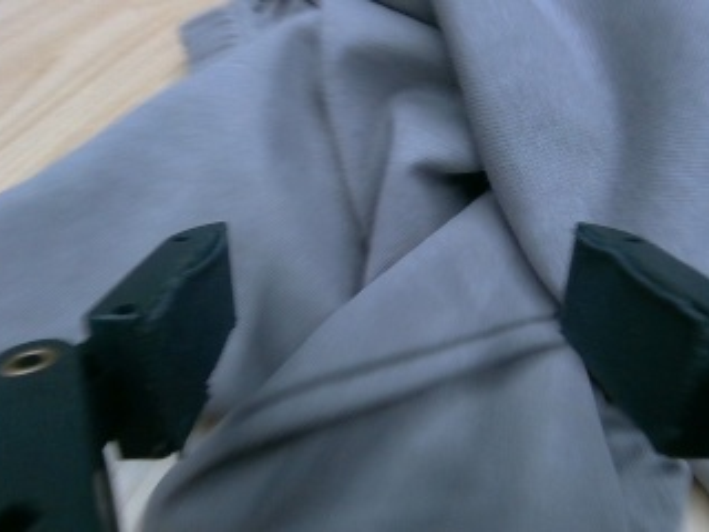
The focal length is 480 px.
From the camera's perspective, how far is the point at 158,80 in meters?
0.203

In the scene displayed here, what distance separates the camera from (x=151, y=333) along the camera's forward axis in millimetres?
69

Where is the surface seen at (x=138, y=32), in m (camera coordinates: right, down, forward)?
(-0.098, -0.106, 0.219)

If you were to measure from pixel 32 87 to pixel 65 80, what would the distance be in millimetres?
13

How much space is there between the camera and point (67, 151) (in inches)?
7.18

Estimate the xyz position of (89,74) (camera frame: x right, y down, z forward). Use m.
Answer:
(-0.112, -0.081, 0.204)

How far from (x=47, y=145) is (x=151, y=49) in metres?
0.063

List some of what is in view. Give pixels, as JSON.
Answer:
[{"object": "cloth", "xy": [426, 278]}]

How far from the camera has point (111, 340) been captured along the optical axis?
0.070 metres

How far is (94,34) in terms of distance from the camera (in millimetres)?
218

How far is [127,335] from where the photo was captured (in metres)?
0.069

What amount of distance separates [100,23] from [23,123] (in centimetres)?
6.5

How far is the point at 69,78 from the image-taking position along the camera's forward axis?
20.3cm

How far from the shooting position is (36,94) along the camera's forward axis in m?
0.199
